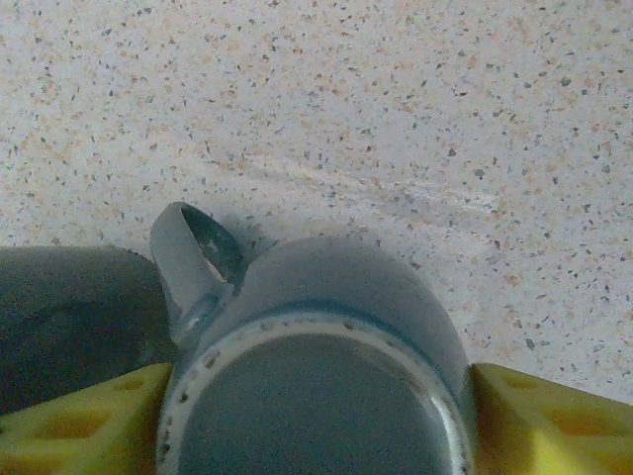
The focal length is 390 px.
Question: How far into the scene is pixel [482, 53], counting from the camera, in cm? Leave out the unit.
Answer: 16.3

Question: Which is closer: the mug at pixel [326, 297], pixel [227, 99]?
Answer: mug at pixel [326, 297]

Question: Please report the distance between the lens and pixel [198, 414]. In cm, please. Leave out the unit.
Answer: 6.8

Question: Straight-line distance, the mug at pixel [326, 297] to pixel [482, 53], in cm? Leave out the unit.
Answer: 14.3

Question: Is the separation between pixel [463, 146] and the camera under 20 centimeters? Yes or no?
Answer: Yes

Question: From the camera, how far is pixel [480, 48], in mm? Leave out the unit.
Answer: 163

